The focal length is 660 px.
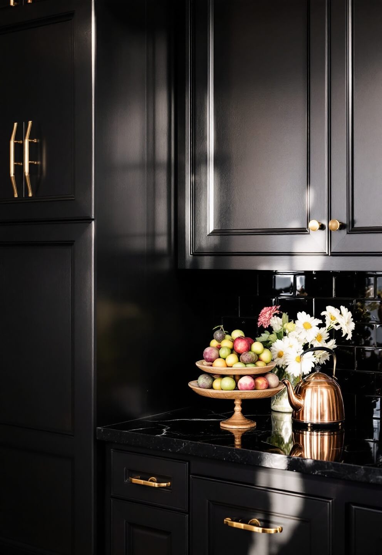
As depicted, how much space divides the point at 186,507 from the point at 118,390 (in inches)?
17.2

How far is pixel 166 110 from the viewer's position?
2.37 m

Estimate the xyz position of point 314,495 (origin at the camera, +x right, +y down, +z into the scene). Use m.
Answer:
(0.33, 0.58, 1.75)

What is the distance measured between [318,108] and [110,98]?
665mm

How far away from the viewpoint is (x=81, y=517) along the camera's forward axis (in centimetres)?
209

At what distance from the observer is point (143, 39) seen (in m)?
2.29

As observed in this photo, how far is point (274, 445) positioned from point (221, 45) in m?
1.35

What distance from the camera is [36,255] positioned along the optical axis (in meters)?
2.21

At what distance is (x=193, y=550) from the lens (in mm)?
1953

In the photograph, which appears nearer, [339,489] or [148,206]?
[339,489]

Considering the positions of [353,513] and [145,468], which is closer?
[353,513]

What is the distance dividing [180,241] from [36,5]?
923mm

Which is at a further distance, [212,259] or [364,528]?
[212,259]

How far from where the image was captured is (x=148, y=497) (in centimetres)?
204

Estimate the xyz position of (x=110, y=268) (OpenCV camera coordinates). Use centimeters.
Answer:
(-26, -3, 213)

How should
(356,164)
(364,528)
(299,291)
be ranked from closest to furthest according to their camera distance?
1. (364,528)
2. (356,164)
3. (299,291)

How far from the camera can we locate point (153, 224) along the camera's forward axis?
7.62ft

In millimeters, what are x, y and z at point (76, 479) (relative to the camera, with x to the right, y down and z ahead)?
(-364, 640, 2107)

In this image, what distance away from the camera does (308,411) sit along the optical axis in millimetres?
2074

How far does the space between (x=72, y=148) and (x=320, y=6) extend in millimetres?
899

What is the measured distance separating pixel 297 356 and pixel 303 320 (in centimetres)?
14

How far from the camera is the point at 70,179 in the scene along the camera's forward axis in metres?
2.12

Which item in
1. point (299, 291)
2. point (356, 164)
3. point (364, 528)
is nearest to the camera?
point (364, 528)
